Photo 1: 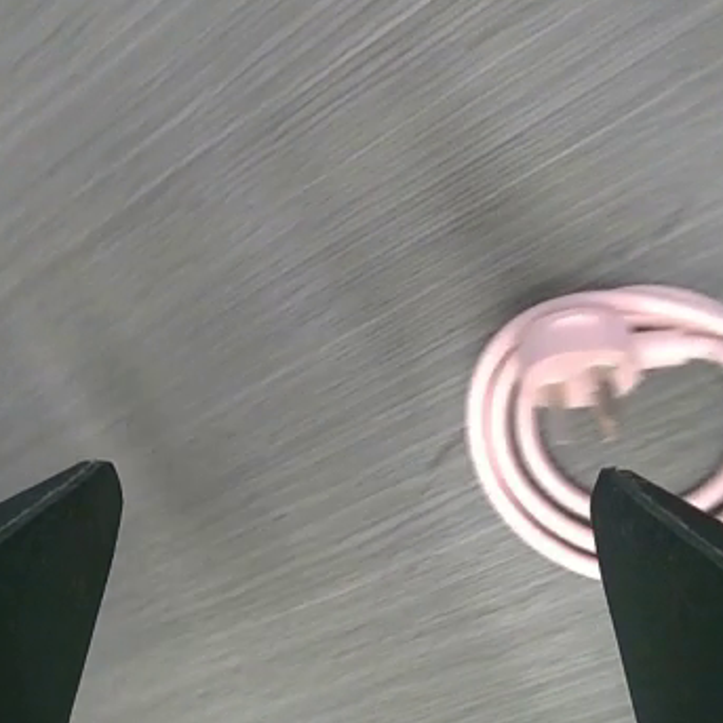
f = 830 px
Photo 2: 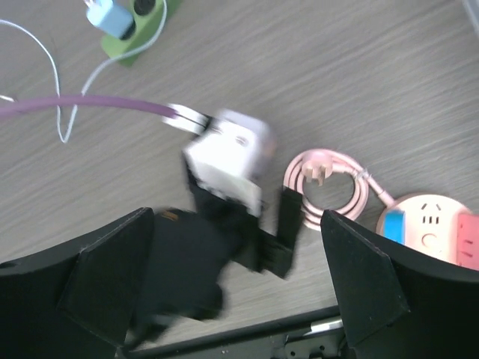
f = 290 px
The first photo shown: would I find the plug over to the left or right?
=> Right
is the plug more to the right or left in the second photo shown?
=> Right
